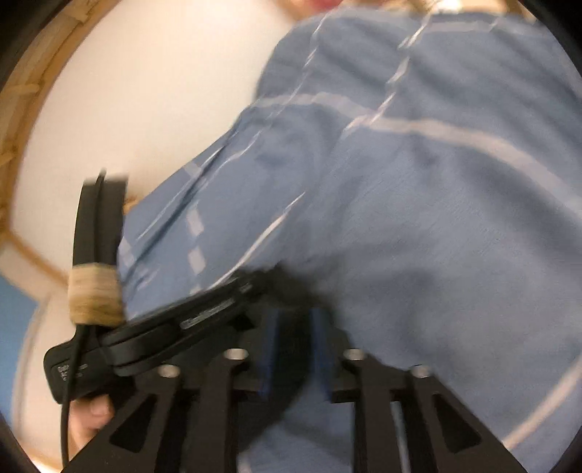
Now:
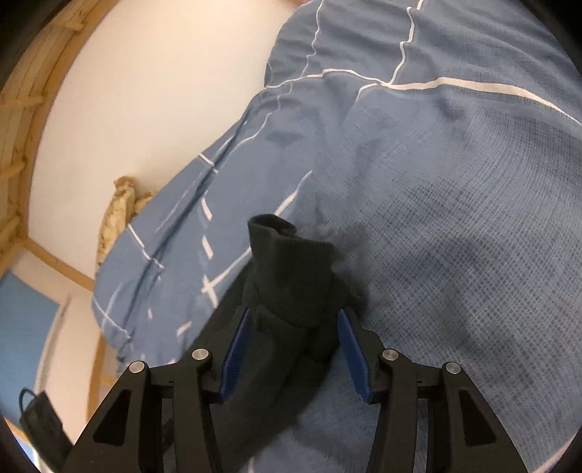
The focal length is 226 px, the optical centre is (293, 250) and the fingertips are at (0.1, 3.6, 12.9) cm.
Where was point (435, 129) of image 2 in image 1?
[413, 171]
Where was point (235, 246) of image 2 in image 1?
[225, 260]
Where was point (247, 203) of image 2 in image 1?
[234, 220]
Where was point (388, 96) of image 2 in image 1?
[373, 134]
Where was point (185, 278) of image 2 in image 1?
[172, 285]
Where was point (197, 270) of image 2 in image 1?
[183, 279]
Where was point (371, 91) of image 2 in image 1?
[358, 126]
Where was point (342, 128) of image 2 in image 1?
[329, 161]
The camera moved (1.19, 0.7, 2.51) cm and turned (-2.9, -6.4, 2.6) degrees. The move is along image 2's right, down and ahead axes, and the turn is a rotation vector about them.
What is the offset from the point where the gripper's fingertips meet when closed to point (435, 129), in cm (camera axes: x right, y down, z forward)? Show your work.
Match in image 1: (413, 171)
Lens distortion: too large to triangulate
Depth: about 11.6 cm
Right of the camera: about 9.8 cm
Down from the camera: about -8.4 cm
Offset = (right, down, depth) - fingertips = (9.8, -8.4, 11.6) - (0.1, 3.6, 12.9) = (9.7, -12.0, -1.3) cm
Would closing now pinch that exact spot? no
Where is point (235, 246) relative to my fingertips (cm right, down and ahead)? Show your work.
Match in image 1: (225, 260)
Lens distortion: too large to triangulate
Depth: about 26.4 cm
Right of the camera = (x - centre x) * depth / focal length = (235 - 293) * 26.4 / 226 = -6.8 cm
Down from the camera = (y - centre y) * depth / focal length = (246 - 250) * 26.4 / 226 = -0.5 cm
Offset = (right, down, depth) - fingertips = (-6.8, -0.5, 26.4) - (0.1, 3.6, 12.9) = (-6.9, -4.1, 13.5) cm
Would closing now pinch that exact spot? no
